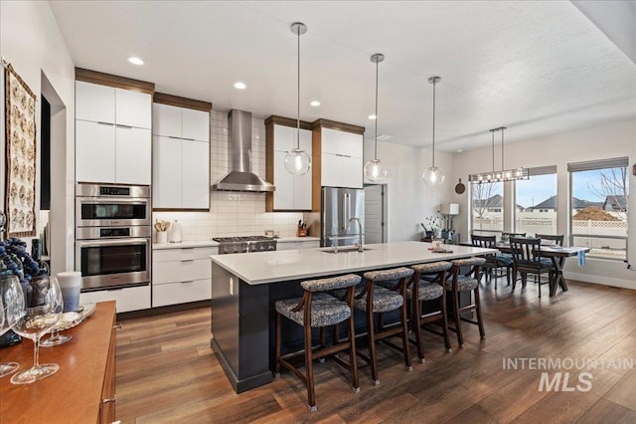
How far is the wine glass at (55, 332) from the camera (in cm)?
120.3
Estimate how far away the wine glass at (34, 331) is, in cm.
104.2
